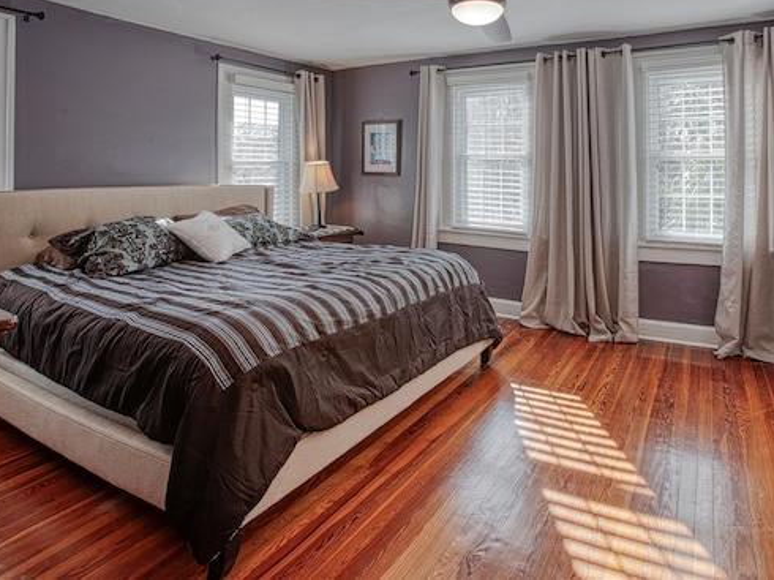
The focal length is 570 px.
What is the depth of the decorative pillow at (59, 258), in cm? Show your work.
Edges: (37, 253), (77, 263)
True span ≈ 23.7 cm
Apparent span = sqrt((77 - 37)^2 + (263 - 253)^2) = 41 px
Depth = focal length * true span / apparent span = 570 * 23.7 / 41 = 329.5 cm
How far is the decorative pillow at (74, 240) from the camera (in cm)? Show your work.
Edges: (49, 245), (94, 233)
True span ≈ 26.7 cm
Apparent span = sqrt((94 - 49)^2 + (245 - 233)^2) = 47 px
Depth = focal length * true span / apparent span = 570 * 26.7 / 47 = 323.8 cm
